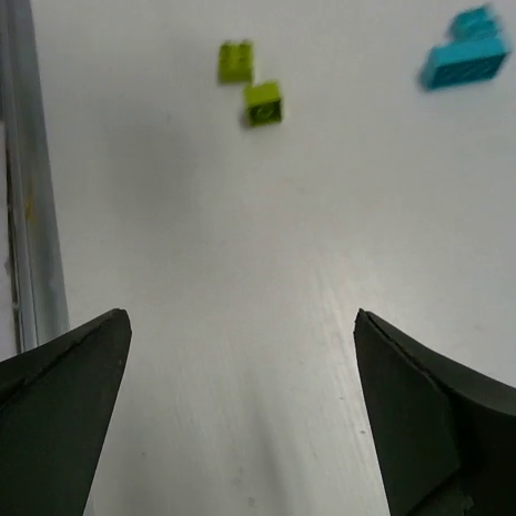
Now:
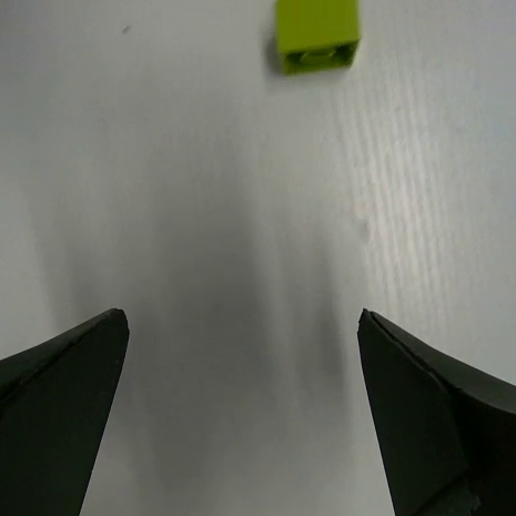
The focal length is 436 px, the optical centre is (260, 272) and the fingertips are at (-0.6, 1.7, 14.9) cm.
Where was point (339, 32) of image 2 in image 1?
[272, 93]
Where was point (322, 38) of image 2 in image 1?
[266, 96]
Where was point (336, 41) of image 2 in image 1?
[271, 98]
